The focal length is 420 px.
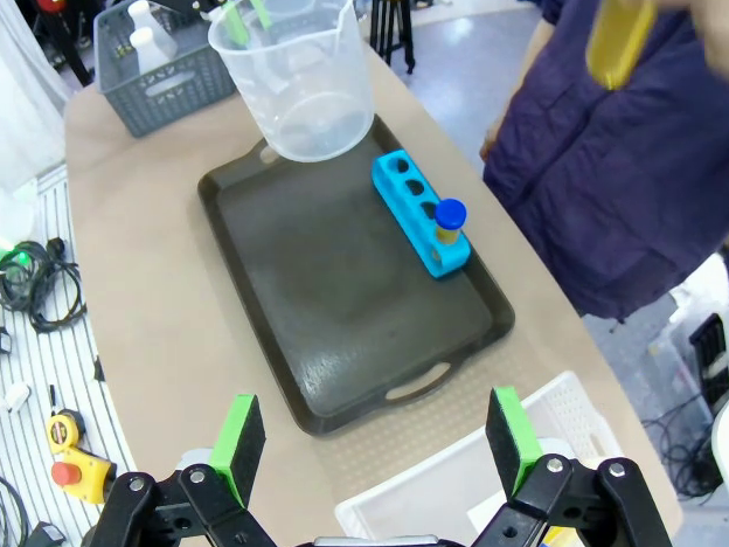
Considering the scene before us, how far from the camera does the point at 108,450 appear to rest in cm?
56.4

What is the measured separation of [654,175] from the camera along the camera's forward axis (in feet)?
1.368

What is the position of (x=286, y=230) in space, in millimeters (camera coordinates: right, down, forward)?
(-104, -57, 559)

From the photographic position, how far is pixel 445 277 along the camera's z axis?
0.533m

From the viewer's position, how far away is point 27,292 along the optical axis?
63.9 cm

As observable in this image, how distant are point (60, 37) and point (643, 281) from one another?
2346 millimetres

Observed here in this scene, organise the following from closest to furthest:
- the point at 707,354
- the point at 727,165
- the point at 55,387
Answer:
the point at 727,165
the point at 55,387
the point at 707,354

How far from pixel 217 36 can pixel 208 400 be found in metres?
0.399

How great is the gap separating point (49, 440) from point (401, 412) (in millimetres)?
573

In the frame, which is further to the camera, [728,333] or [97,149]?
[728,333]

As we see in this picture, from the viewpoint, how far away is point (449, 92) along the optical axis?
1925mm

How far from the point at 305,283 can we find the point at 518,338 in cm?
27.6

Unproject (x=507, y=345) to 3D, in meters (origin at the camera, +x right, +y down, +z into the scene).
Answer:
(0.177, 0.089, 0.502)

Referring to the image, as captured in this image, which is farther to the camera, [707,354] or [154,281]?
[707,354]

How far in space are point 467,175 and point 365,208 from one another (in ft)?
0.535

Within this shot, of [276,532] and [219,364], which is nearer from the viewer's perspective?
[276,532]

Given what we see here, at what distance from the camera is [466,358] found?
1.554ft

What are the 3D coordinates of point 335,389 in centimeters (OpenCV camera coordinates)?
(-3.3, 13.4, 47.8)

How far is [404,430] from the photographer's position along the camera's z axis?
46.3 cm

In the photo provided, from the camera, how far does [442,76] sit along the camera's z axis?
1975 millimetres

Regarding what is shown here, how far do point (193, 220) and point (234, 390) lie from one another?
250 millimetres

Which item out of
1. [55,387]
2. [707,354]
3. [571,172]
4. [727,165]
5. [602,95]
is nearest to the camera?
[727,165]

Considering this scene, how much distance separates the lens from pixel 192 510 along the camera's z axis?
8.5 cm
